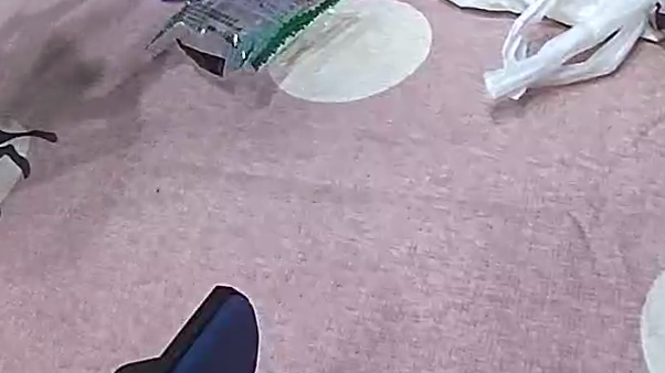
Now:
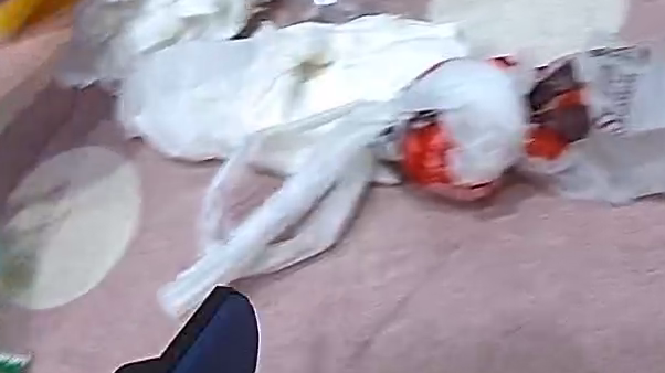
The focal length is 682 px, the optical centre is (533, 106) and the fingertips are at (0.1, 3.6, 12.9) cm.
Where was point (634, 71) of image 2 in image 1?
out of view
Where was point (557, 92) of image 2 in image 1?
out of view
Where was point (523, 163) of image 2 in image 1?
out of view
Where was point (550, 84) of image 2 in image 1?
out of view
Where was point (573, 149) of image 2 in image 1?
out of view
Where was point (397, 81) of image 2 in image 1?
out of view
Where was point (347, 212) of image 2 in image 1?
[626, 49]
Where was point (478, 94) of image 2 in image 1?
out of view
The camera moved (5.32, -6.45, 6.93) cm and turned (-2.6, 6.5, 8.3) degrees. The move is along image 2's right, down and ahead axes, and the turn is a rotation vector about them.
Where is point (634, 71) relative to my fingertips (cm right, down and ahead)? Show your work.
Match in image 1: out of view, so can't triangulate
Estimated depth ≈ 16.5 cm
Right of the camera = (x − centre x) × depth ÷ focal length = (634 − 533) × 16.5 ÷ 682 = 2.4 cm
Down from the camera = (y − centre y) × depth ÷ focal length = (71 − 106) × 16.5 ÷ 682 = -0.8 cm
Offset = (right, down, depth) − fingertips = (2.4, -0.8, 16.5) − (0.1, 3.6, 12.9) = (2.3, -4.4, 3.6) cm
Would closing now pinch that exact spot? no
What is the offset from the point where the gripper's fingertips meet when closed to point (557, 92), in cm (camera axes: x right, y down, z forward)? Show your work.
Match in image 1: out of view, so can't triangulate
Estimated depth ≈ 17.2 cm
Right of the camera = (x − centre x) × depth ÷ focal length = (557 − 533) × 17.2 ÷ 682 = 0.6 cm
Down from the camera = (y − centre y) × depth ÷ focal length = (92 − 106) × 17.2 ÷ 682 = -0.4 cm
Offset = (right, down, depth) − fingertips = (0.6, -0.4, 17.2) − (0.1, 3.6, 12.9) = (0.5, -4.0, 4.3) cm
Would closing now pinch that exact spot? no
